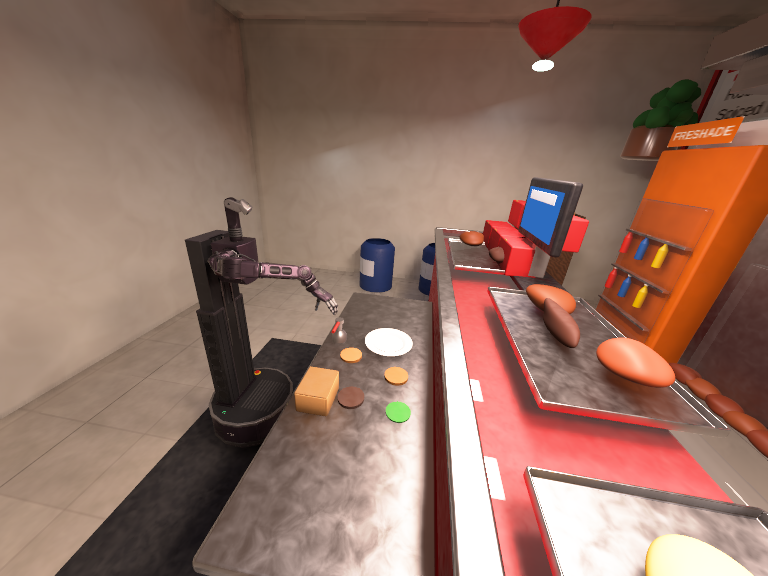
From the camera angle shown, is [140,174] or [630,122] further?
[630,122]

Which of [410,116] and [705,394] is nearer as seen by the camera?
[705,394]

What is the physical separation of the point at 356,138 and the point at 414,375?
3693 millimetres

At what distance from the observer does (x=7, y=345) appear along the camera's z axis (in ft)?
6.243

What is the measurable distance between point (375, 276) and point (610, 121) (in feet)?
11.499

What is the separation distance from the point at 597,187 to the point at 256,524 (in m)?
4.819

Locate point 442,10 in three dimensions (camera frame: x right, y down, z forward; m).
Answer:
(0.641, -3.042, 3.104)

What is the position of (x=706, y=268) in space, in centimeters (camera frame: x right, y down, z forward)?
(233.6, -14.1, 205.1)

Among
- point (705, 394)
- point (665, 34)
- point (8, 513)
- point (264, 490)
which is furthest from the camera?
point (665, 34)

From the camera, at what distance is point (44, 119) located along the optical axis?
6.394 feet

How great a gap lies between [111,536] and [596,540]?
6.707 feet

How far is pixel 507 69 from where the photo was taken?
3.433 meters

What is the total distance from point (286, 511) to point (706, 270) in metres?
2.999

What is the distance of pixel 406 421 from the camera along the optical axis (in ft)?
3.577

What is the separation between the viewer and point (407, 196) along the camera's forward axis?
13.742 feet

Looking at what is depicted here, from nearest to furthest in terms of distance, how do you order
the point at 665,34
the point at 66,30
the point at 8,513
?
the point at 8,513 → the point at 66,30 → the point at 665,34

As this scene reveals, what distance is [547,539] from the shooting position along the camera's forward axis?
22.65 inches

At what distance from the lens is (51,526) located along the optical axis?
4.607 feet

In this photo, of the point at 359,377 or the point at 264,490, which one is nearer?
the point at 264,490

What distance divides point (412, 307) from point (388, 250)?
2080 mm

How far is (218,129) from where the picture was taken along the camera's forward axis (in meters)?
3.527

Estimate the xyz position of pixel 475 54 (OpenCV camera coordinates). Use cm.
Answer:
(110.6, -282.1, 342.2)

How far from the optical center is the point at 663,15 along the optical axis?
2.902m
